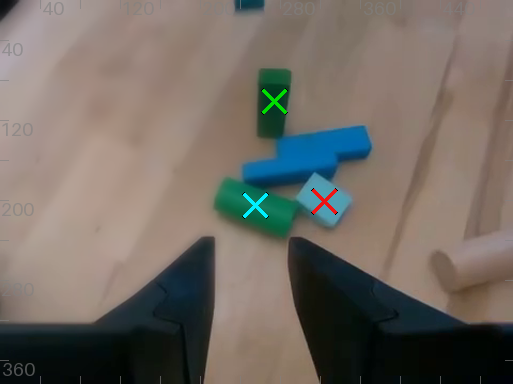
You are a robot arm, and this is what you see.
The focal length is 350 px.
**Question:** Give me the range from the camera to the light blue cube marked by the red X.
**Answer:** The depth is 270 mm.

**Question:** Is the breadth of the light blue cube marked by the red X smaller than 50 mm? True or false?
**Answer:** true

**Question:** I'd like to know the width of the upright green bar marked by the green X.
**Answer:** About 23 mm, judging by the image.

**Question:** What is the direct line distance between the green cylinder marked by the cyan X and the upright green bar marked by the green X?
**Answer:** 81 mm

